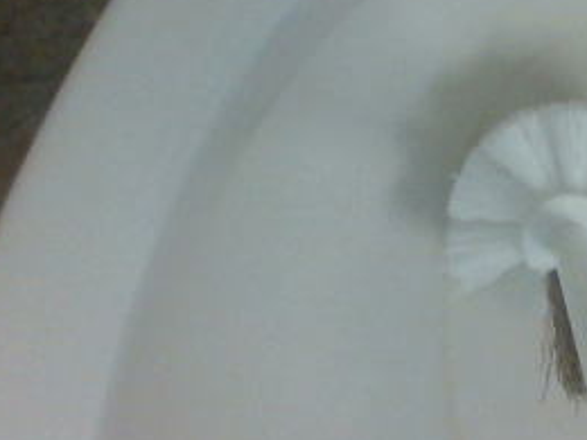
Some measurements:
Find the distance between pixel (242, 362) and the camera.
about 14.7 inches

Report the depth value at pixel (414, 260).
about 17.3 inches

What distance separates pixel (68, 179) from the camera?
about 12.1 inches

At what distance from the camera does pixel (461, 53) appear?
about 16.4 inches

Estimate, in the real 3D scene, the distance from pixel (459, 420) to pixel (68, 179).
about 7.6 inches

What's the range from the camera to pixel (488, 247)?
about 17.1 inches

